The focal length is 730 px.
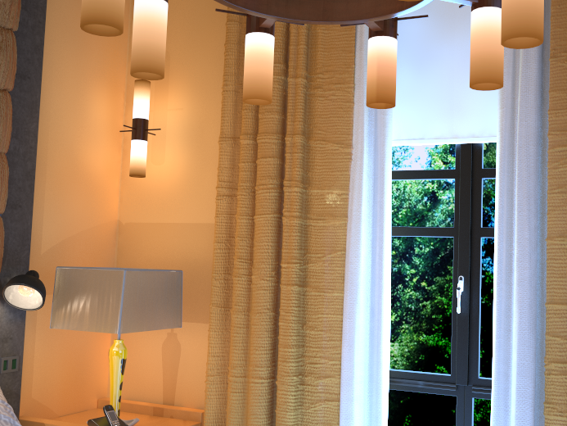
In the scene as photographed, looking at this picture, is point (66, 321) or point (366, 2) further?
point (66, 321)

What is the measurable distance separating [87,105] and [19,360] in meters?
1.41

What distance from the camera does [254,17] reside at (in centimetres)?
214

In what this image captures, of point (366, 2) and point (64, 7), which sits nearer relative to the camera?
point (366, 2)

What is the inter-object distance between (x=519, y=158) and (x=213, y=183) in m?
1.69

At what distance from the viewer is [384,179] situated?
3497 mm

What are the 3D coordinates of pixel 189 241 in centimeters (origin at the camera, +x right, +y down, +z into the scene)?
(-52, 16, 409)

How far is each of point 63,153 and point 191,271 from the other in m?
0.92

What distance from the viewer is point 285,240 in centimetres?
359

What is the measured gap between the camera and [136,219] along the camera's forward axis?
427 cm

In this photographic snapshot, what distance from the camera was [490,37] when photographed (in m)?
1.82

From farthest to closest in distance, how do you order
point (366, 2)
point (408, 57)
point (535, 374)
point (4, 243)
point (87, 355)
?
point (87, 355) → point (408, 57) → point (4, 243) → point (535, 374) → point (366, 2)

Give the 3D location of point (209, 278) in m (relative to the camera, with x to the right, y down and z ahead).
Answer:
(-0.40, 0.36, 4.01)

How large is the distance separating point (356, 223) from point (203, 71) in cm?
134

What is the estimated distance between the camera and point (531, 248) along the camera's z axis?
3.10m

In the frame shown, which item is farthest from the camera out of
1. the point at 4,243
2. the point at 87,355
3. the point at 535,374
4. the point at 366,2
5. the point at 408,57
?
the point at 87,355

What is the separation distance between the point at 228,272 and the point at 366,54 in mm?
1305

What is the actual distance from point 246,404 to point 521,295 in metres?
1.45

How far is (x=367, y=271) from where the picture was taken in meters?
3.49

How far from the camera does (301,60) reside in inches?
143

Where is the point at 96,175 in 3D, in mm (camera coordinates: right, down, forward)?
(-1051, -210, 4157)

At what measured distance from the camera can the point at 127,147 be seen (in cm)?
434

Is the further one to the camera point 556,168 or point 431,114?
point 431,114
